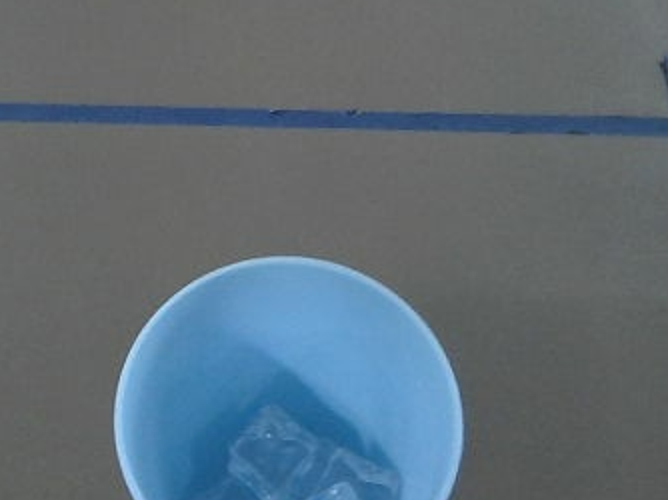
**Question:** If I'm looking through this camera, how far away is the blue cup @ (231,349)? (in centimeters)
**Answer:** Roughly 24.5 centimetres.

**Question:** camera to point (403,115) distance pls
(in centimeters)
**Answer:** Roughly 36.9 centimetres.

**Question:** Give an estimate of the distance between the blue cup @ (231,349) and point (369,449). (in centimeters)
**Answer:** Roughly 5.1 centimetres.

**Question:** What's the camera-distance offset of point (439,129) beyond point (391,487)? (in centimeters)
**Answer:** Roughly 11.4 centimetres.

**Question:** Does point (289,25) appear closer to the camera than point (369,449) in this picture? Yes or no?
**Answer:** No.

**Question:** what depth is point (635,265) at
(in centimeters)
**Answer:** Roughly 33.8 centimetres.

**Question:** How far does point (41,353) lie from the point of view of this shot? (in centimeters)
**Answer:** Roughly 30.3 centimetres.

